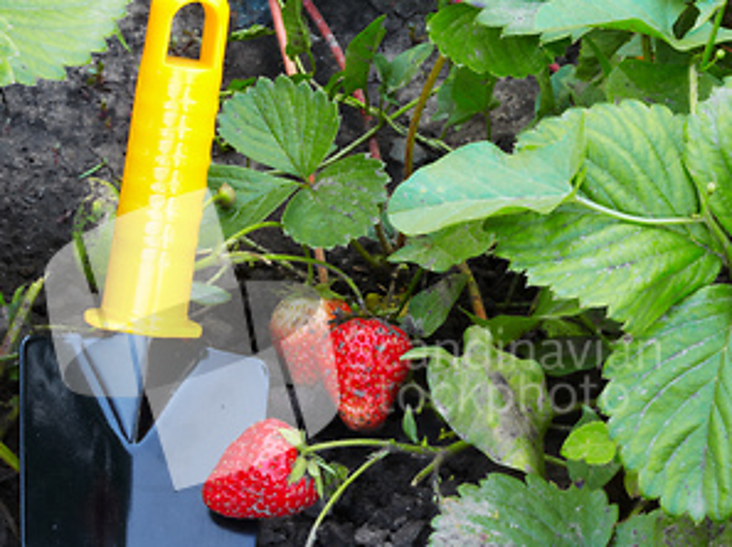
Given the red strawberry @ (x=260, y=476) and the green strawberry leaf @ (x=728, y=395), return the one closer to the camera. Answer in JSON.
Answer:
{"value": "green strawberry leaf"}
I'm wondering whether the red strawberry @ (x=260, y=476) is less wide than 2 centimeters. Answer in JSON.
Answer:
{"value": false}
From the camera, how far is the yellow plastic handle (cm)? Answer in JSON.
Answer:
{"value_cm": 49.4}
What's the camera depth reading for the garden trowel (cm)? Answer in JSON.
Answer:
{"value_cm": 54.7}
